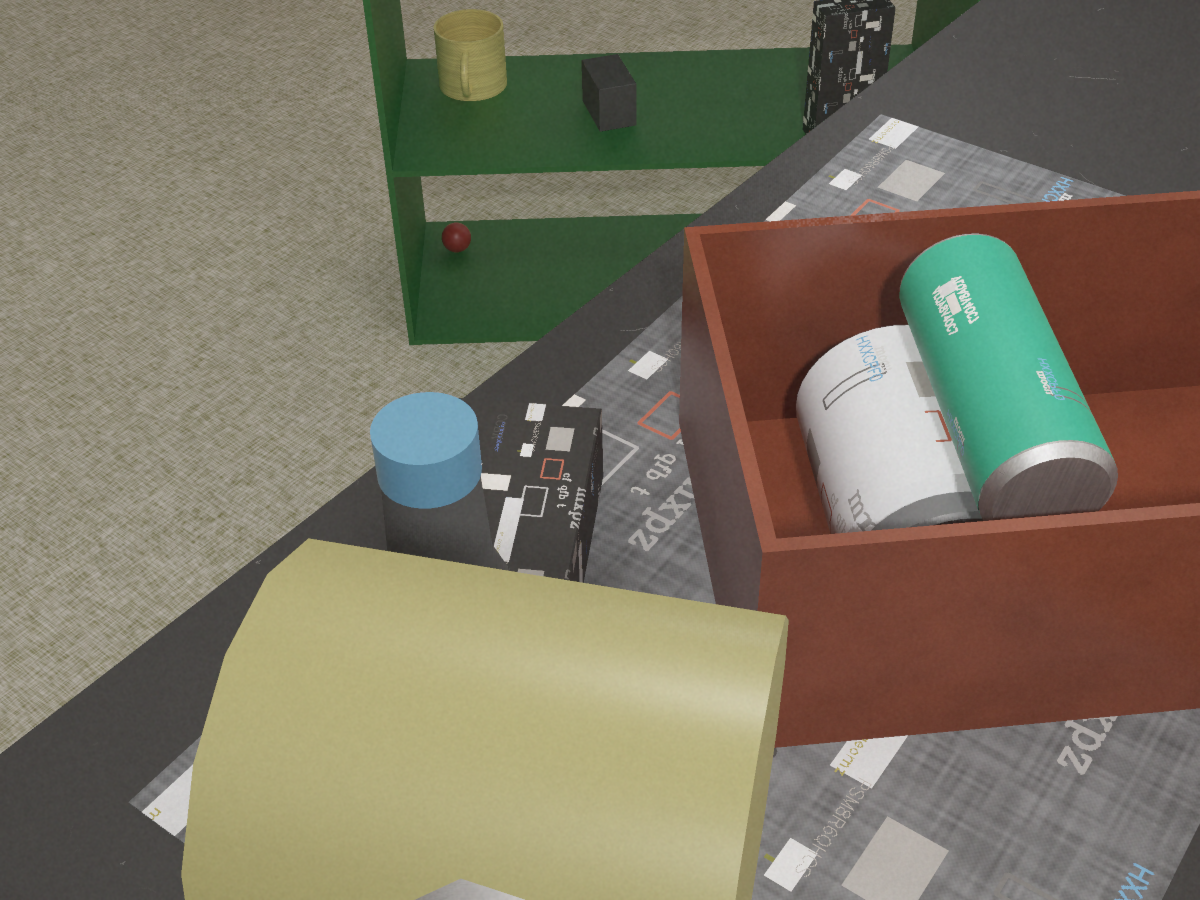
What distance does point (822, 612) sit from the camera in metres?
0.558

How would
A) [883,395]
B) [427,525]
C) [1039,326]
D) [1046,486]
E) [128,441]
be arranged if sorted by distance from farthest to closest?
1. [128,441]
2. [883,395]
3. [1039,326]
4. [1046,486]
5. [427,525]

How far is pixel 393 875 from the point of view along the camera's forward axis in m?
0.235

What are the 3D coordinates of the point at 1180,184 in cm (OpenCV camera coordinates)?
(35.2, -16.1, 90.7)

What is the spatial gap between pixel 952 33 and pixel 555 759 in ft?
3.008

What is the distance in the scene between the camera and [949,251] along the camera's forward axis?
632 millimetres

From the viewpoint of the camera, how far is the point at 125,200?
7.544ft

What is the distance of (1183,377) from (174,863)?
21.06 inches

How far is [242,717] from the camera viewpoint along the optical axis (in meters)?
0.242

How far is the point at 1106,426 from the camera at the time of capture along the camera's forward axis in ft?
2.451

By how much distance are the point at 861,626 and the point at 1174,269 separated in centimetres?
27.5

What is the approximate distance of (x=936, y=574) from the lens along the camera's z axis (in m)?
0.549

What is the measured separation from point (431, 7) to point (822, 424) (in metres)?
2.258

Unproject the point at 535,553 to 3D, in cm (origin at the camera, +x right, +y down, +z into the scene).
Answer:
(-2.7, 4.4, 63.3)

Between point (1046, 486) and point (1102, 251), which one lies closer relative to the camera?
point (1046, 486)

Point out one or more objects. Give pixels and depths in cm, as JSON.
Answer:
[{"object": "can", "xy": [1004, 383], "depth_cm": 57.4}]

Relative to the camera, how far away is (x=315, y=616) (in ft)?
0.827

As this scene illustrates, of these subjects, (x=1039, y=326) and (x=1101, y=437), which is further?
(x=1039, y=326)
